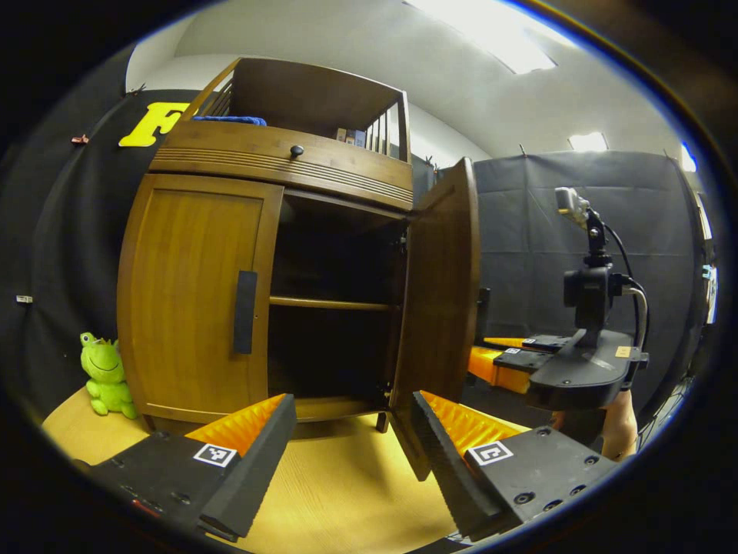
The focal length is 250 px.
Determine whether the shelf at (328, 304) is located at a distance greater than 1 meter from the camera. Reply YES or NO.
NO
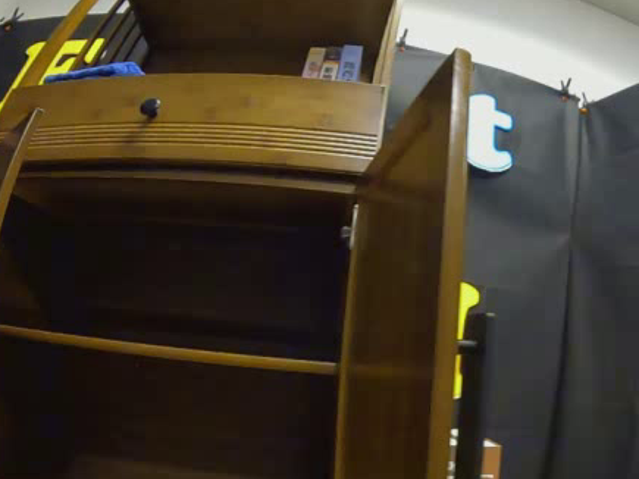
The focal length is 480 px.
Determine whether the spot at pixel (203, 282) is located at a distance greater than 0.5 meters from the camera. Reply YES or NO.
YES
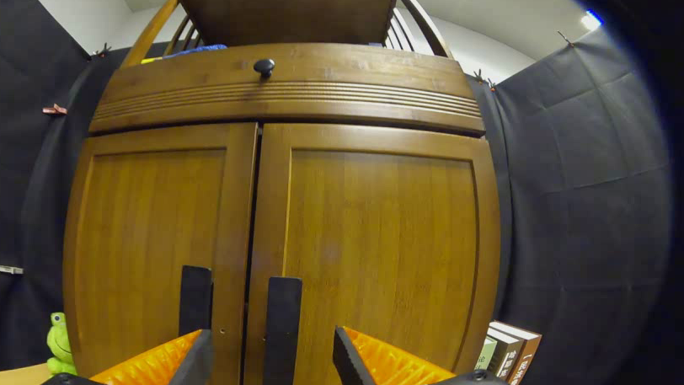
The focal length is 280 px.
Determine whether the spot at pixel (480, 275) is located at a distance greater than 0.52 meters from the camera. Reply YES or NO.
NO
